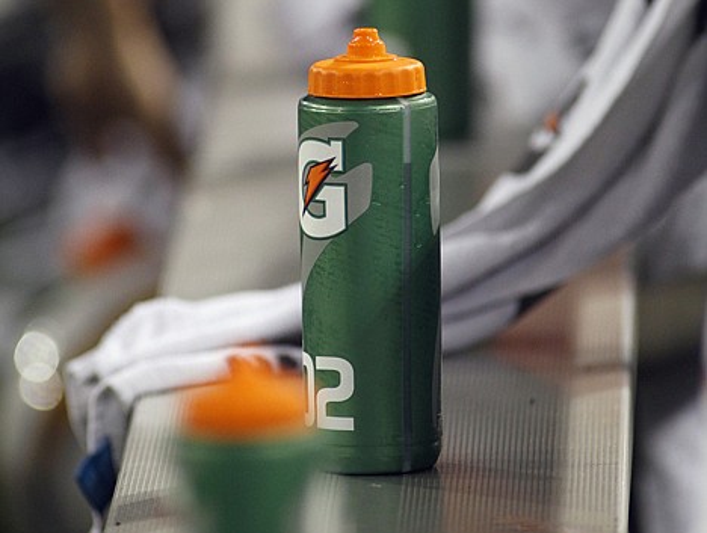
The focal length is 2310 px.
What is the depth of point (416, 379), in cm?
135.7
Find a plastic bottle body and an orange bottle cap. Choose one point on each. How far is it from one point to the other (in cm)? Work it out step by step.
Plastic bottle body: pixel (372, 281), depth ≈ 133.7 cm
Orange bottle cap: pixel (246, 405), depth ≈ 114.8 cm
Offset in the image plane ≈ 8.8 cm
Depth offset = 133.7 - 114.8 = 18.9 cm
Distance = √(offset in the image plane² + depth offset²) = √(8.8² + 18.9²) = 20.8 cm
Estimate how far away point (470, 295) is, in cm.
161.0
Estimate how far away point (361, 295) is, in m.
1.339
